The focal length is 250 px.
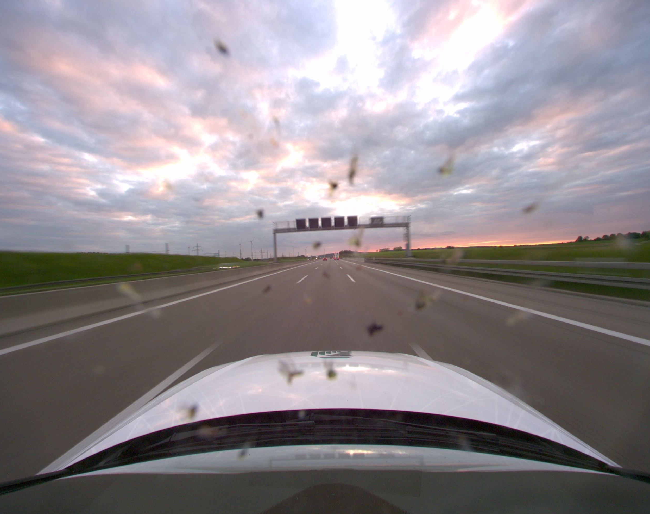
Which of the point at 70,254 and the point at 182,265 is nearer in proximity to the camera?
the point at 70,254

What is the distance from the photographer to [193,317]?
23.5ft

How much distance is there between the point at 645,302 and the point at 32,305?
16.2m

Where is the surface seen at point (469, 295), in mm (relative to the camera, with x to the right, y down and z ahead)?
(5557, 1461, 9624)

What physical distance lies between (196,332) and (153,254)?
171 feet

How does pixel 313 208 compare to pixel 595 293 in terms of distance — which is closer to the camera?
pixel 595 293

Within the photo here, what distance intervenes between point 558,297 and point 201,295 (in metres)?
14.4

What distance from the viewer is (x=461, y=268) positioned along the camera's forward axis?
55.5 feet

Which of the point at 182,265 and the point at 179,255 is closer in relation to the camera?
the point at 182,265

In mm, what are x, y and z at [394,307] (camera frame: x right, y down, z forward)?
(2216, 1562, 8017)

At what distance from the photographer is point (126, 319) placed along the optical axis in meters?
7.14

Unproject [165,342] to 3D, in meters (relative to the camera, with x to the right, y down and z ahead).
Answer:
(-3.10, 1.64, 4.97)

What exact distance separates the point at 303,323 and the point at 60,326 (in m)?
6.11

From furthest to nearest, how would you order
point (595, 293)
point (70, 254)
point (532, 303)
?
1. point (70, 254)
2. point (595, 293)
3. point (532, 303)

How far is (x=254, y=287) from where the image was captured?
14.6 meters

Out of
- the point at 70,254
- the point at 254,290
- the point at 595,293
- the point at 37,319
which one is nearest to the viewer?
the point at 37,319

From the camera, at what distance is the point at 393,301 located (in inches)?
357

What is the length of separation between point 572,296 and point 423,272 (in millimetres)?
14836

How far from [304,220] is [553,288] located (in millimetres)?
29613

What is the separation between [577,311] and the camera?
21.9ft

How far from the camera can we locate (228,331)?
5661mm

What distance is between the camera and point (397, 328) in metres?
5.58

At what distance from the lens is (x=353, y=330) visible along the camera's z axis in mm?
5509
